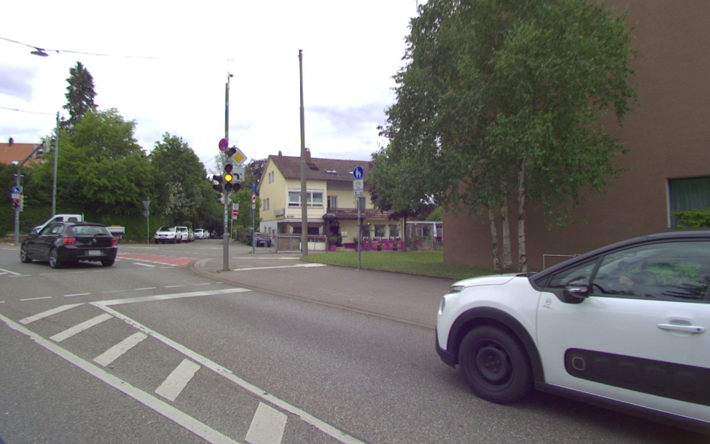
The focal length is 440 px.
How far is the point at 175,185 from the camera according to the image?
155ft

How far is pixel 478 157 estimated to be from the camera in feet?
33.3

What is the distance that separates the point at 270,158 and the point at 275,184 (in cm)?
348

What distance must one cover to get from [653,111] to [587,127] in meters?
4.34

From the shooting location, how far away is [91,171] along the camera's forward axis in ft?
109

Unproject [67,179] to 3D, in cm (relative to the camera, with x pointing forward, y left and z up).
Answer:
(3339, 2295, 323)

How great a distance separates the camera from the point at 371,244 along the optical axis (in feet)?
158

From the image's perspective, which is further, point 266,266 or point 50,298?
point 266,266

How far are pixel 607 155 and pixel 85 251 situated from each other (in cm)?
1356

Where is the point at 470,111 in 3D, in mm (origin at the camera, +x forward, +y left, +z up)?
(10041, -2598, 2424)

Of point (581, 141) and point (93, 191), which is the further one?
point (93, 191)

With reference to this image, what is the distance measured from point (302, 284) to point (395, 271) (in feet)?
11.4

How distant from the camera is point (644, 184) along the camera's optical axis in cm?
1362

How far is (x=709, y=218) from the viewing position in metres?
11.1

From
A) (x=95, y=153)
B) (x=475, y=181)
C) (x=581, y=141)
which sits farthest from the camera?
(x=95, y=153)

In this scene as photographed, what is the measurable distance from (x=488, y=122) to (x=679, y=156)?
7029mm

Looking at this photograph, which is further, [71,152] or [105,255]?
[71,152]

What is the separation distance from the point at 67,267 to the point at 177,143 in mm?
38088

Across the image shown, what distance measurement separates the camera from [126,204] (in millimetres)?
36236

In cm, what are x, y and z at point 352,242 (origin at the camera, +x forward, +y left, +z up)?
(4891, 32, -221)

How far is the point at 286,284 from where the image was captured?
11.0 meters

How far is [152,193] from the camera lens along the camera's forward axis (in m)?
39.6

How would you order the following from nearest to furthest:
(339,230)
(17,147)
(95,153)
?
(95,153) → (339,230) → (17,147)
